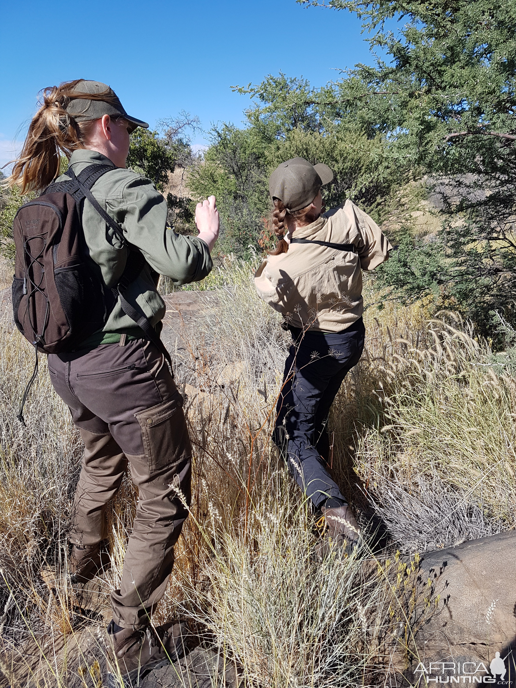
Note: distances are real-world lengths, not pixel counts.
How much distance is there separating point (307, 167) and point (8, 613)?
8.07 feet

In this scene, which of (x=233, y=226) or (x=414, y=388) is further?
(x=233, y=226)

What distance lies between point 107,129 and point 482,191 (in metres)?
5.92

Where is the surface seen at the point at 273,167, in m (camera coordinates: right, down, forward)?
(0.39, -4.29, 10.80)

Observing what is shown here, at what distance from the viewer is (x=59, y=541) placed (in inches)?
86.8

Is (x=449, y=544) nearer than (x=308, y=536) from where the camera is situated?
No

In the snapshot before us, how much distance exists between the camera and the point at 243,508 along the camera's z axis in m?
2.05

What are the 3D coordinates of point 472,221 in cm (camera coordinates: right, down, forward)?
(184, -105, 381)

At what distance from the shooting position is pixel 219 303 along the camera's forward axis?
5.98 m

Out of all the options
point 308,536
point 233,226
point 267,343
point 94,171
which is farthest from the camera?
point 233,226

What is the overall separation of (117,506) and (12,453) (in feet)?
2.16

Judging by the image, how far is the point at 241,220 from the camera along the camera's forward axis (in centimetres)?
1030

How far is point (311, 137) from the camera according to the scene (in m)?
10.3

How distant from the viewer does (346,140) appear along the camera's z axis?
994 cm

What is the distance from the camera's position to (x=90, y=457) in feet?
6.12

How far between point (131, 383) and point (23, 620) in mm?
1357

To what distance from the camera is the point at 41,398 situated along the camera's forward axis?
9.72 feet

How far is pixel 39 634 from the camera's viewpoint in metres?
1.88

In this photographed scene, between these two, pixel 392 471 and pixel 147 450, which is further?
pixel 392 471

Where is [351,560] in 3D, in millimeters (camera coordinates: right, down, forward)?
(353, 819, 1677)

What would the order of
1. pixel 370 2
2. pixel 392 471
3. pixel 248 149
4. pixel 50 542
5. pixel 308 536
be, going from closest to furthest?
1. pixel 308 536
2. pixel 50 542
3. pixel 392 471
4. pixel 370 2
5. pixel 248 149

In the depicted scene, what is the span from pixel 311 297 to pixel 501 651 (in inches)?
62.5

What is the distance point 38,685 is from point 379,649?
1.19 metres
